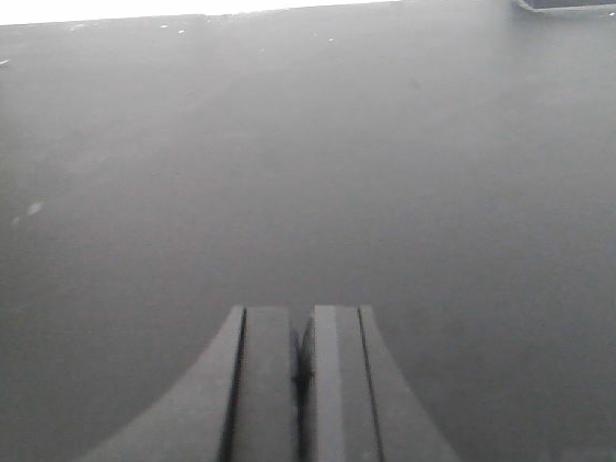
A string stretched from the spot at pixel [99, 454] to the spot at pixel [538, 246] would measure 315 millimetres.
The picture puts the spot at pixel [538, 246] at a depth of 335 millimetres.
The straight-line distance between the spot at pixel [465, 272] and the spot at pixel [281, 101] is 300 millimetres.
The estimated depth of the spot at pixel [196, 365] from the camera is 96 millimetres.
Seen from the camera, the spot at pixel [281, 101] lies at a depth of 547 millimetres.
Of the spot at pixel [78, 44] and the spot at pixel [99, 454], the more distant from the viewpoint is the spot at pixel [78, 44].
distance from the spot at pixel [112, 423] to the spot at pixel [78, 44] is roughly 634 millimetres
